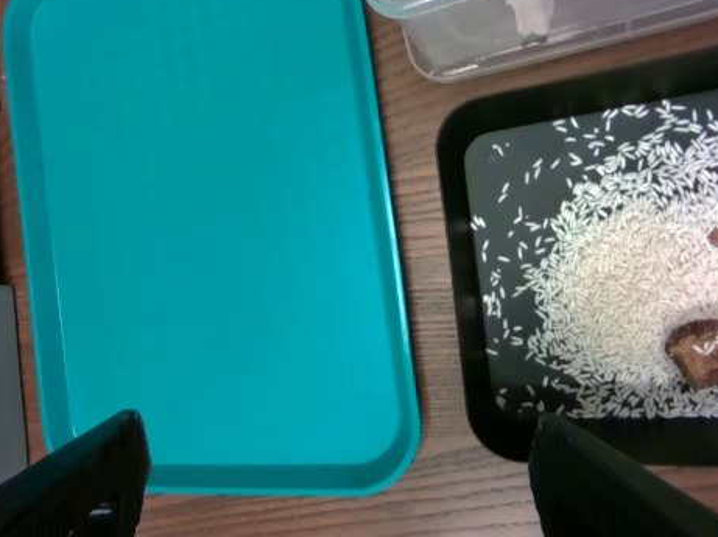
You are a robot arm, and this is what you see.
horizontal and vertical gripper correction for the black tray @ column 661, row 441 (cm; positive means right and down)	[17, 12]
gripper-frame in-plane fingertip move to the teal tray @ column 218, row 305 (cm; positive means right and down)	[-8, 11]
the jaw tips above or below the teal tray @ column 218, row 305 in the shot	below
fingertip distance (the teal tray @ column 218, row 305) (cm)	28
